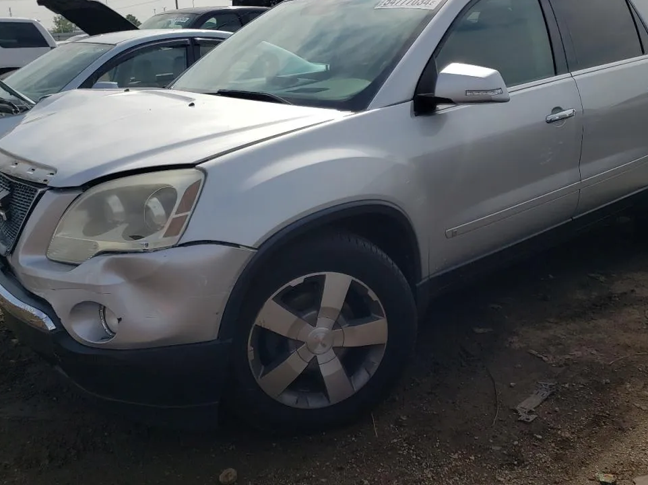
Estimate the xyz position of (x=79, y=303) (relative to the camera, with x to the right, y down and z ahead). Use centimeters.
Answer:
(-78, 19, 226)

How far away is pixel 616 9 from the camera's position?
152 inches

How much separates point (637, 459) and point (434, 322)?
4.47 feet

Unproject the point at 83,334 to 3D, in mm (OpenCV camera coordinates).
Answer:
(-765, 293, 2262)

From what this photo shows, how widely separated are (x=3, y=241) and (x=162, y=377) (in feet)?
2.99

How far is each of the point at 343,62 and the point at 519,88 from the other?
2.81 feet

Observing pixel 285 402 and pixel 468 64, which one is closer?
pixel 285 402

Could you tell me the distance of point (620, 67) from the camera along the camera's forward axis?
373cm

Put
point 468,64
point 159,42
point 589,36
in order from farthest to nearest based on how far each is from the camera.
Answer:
point 159,42 → point 589,36 → point 468,64

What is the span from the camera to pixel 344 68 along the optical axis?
2.99m

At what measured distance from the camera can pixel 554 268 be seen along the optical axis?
4.39 meters

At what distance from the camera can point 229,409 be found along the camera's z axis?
99.4 inches

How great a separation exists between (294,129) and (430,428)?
128 cm

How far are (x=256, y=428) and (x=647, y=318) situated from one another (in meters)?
2.24

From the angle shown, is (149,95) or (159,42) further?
(159,42)

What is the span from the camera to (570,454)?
254 cm

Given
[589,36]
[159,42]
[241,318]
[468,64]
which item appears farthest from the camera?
[159,42]

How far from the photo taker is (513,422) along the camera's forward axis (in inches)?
109

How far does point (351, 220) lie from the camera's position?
2.66 m

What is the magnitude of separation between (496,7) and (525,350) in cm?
166

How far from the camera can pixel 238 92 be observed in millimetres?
3080

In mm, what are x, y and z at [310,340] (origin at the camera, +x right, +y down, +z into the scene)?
(-48, 350, 2505)

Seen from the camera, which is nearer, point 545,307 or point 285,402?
point 285,402
